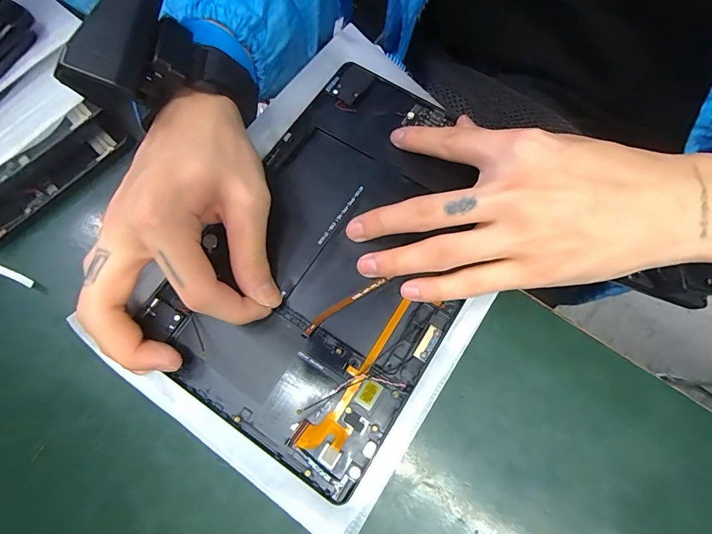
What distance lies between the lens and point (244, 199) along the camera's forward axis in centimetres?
19.9

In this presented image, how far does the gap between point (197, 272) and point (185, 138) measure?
2.64 inches

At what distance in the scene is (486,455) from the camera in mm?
204

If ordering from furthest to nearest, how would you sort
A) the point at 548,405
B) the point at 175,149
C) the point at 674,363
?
1. the point at 674,363
2. the point at 548,405
3. the point at 175,149

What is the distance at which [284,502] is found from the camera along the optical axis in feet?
0.625

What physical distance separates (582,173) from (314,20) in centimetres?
21.7

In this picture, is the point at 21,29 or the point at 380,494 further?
the point at 21,29

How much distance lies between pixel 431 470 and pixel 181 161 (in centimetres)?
20.1

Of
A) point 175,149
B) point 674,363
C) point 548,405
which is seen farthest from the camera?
point 674,363

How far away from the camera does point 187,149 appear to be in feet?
0.621

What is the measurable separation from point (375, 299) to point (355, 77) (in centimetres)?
15.8

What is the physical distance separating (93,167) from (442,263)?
23.3 centimetres

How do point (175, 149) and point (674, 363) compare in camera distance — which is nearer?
point (175, 149)

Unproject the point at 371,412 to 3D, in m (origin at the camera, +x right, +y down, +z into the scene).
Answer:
(0.008, 0.078, 0.207)

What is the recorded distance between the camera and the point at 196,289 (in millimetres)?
186

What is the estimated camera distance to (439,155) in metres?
0.235

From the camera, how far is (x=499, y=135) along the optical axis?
20.3 centimetres

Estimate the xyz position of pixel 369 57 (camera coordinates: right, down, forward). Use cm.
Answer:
(1.0, -15.3, 28.1)

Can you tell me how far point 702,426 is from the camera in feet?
0.659

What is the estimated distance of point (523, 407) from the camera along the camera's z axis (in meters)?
0.211

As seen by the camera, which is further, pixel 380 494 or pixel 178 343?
pixel 178 343

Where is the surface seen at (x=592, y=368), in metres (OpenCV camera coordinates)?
(0.131, 0.056, 0.213)

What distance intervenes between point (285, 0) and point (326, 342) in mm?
208
